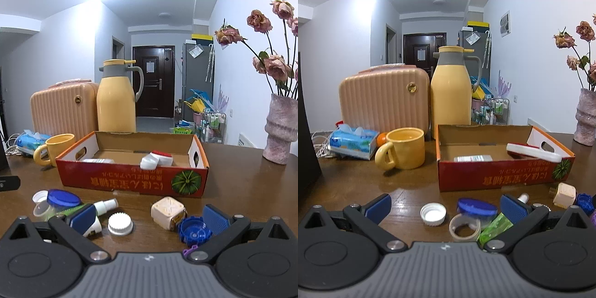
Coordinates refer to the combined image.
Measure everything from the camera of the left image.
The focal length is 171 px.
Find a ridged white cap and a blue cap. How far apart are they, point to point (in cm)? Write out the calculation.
Ridged white cap: pixel (120, 224), depth: about 25.4 cm
Blue cap: pixel (193, 232), depth: about 24.0 cm
Difference in the image plane: about 11.3 cm
Depth difference = 25.4 - 24.0 = 1.4 cm
Straight-line distance = sqrt(difference in the image plane^2 + depth difference^2) = sqrt(11.3^2 + 1.4^2) = 11.4 cm
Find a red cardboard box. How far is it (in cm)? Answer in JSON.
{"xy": [133, 181], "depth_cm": 33.5}
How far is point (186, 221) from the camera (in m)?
0.254
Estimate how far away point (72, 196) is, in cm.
30.1
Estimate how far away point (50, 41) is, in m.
2.164
